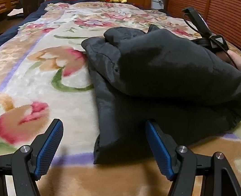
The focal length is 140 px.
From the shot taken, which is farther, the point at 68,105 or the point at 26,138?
the point at 68,105

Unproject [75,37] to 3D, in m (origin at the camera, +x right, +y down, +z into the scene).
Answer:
(-0.140, -0.191, 0.399)

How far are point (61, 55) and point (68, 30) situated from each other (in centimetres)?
21.5

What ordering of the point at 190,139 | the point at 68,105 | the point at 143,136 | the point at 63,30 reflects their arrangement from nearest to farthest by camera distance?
the point at 143,136
the point at 190,139
the point at 68,105
the point at 63,30

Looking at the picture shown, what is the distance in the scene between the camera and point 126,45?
0.09 metres

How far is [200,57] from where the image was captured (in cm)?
9.5

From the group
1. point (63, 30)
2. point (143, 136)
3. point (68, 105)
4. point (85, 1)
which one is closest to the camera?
point (143, 136)

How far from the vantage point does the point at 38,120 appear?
0.15m

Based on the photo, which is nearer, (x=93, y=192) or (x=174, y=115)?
(x=93, y=192)

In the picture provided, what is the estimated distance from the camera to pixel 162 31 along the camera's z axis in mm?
90

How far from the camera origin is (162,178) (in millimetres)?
117

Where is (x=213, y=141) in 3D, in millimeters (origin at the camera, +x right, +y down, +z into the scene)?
(135, 64, 163)

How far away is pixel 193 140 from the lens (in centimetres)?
14.5

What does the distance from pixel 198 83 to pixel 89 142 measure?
12.0 centimetres

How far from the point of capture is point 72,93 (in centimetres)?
20.3

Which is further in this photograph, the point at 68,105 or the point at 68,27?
the point at 68,27

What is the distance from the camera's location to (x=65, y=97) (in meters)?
0.19

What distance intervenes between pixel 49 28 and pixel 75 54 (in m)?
0.31

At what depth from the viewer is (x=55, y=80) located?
0.22 metres

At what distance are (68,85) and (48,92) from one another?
0.04m

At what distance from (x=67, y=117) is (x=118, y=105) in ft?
0.25

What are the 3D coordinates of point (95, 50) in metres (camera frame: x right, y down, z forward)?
(-0.038, -0.075, 0.209)
